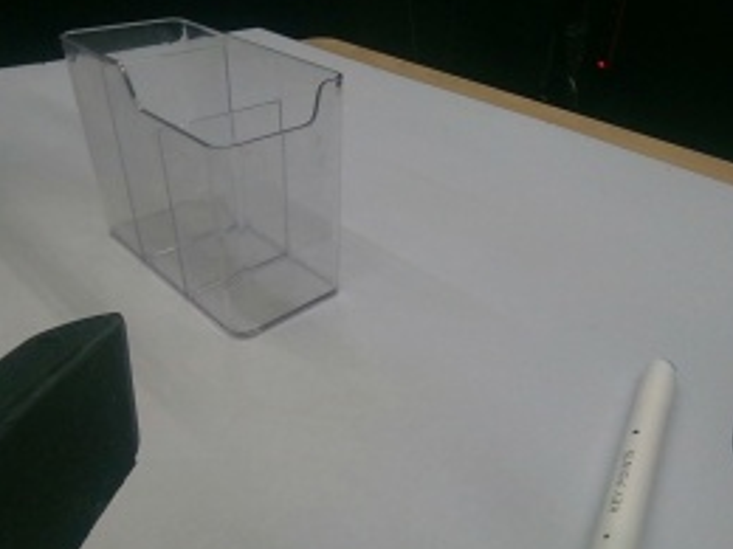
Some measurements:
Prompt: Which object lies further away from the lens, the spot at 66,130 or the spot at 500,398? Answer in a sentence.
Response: When the spot at 66,130 and the spot at 500,398 are compared by camera distance, the farther is the spot at 66,130.

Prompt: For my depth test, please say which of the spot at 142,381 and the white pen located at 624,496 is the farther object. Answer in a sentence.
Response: Of the spot at 142,381 and the white pen located at 624,496, the one with the larger depth is the spot at 142,381.

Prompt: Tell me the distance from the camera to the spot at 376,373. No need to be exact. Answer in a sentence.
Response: The spot at 376,373 appears at a camera distance of 25 cm.

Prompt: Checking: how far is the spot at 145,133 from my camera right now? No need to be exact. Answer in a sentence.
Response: Along the camera's viewing axis, the spot at 145,133 is 24 cm out.

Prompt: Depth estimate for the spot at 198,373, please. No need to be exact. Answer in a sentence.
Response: The camera is separated from the spot at 198,373 by 24 cm.

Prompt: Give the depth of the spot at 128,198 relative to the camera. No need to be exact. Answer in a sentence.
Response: The distance from the camera to the spot at 128,198 is 28 cm.

